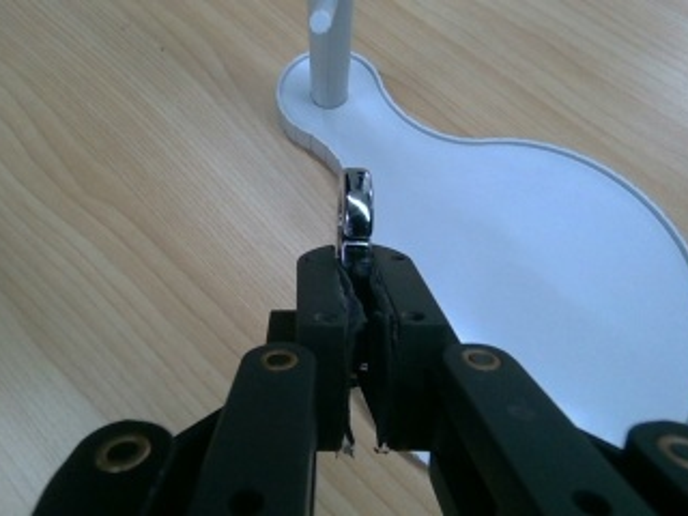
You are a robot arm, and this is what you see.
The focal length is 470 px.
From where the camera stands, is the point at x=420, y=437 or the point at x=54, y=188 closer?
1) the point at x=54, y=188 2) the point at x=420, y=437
2
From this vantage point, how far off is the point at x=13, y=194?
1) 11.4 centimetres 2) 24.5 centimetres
2
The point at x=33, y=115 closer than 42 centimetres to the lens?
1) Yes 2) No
1
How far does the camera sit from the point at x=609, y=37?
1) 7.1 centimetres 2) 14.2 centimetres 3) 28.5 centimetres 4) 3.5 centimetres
3
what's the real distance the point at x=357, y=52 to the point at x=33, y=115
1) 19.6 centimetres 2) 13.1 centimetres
1
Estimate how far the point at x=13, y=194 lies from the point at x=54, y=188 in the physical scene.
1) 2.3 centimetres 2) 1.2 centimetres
1
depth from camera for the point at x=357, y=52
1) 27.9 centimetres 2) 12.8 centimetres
1
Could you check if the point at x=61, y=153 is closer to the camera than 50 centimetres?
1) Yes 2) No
1
